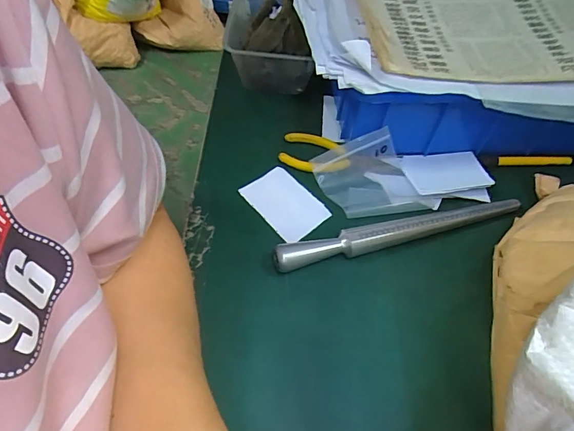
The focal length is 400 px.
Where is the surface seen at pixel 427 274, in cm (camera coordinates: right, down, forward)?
(11.9, 5.0, 33.4)

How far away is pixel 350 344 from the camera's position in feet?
0.99

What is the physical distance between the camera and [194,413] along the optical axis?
0.670 ft

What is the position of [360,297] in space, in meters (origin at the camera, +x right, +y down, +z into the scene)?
(0.060, 0.067, 0.322)

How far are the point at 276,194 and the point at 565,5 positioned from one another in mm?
349

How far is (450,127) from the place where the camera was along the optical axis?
375 millimetres

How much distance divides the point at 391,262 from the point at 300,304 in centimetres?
8.8

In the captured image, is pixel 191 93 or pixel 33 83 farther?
pixel 191 93

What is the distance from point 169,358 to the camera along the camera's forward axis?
223mm

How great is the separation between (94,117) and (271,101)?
299 mm

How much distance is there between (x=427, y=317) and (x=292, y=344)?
0.11m

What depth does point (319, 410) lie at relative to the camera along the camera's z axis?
10.68 inches

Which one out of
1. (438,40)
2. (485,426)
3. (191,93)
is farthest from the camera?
(191,93)

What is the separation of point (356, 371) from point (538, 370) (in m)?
0.16

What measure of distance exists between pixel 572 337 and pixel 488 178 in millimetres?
261

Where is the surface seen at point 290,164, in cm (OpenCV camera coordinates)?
(0.3, -5.1, 40.0)

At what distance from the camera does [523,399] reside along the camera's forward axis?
155 mm

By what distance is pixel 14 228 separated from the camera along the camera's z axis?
159 millimetres

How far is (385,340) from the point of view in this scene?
0.30 metres

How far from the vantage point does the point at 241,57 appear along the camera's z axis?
433 millimetres

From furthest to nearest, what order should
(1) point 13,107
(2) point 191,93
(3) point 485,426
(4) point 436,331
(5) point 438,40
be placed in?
1. (2) point 191,93
2. (5) point 438,40
3. (4) point 436,331
4. (3) point 485,426
5. (1) point 13,107

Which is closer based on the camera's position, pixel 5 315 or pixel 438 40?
pixel 5 315

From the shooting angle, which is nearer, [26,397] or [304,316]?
[26,397]
